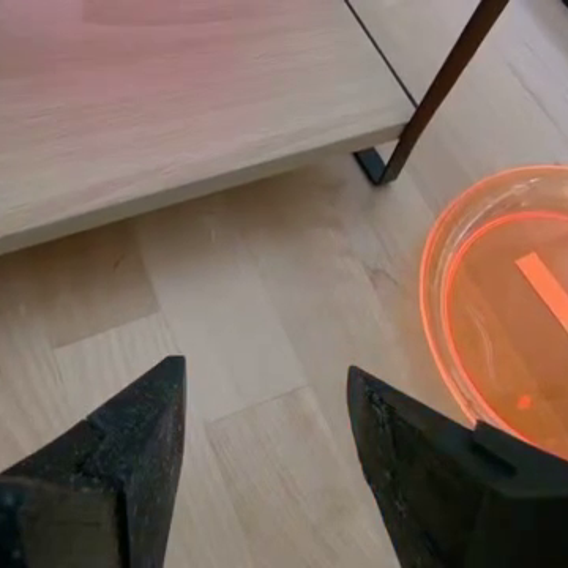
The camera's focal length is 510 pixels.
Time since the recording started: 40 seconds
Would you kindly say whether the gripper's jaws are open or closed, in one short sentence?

The gripper's jaws are open.

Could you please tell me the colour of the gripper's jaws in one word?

Black.

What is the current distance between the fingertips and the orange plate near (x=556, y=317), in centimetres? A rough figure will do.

18

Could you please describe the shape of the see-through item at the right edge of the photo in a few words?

Round, with a raised rim.

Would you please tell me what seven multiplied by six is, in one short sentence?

Seven multiplied by six is forty-two.

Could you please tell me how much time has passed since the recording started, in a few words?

40 seconds.

